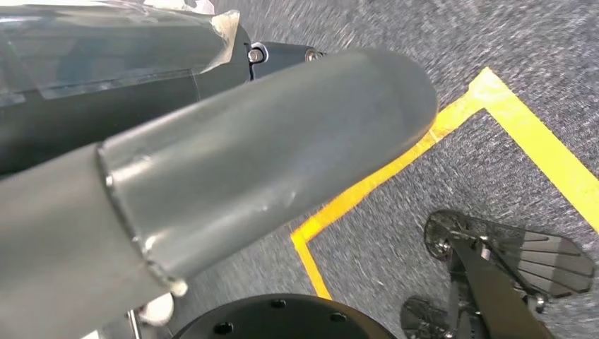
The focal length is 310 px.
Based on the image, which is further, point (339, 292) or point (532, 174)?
point (339, 292)

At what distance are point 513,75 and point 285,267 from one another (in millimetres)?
555

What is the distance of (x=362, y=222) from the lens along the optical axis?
0.543m

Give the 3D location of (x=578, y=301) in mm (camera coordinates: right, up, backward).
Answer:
(330, -159, -358)

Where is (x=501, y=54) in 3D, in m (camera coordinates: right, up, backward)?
(0.253, 0.143, -0.380)

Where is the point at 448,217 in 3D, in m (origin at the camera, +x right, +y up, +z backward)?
(0.218, -0.074, -0.443)

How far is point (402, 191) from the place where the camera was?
1.600 feet

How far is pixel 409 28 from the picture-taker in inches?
17.73

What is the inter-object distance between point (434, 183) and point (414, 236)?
0.094m

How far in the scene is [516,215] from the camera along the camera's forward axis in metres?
0.389

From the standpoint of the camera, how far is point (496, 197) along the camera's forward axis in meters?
0.402

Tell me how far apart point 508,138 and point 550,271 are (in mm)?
171

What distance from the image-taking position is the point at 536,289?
384mm

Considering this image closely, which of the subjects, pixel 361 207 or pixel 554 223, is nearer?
pixel 554 223

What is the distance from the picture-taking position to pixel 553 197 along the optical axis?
0.363m

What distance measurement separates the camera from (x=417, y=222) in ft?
1.568

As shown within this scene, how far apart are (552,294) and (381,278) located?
0.774 ft

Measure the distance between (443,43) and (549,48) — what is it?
0.394ft

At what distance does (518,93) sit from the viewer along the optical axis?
0.373m

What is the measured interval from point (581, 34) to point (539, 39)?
0.036 metres
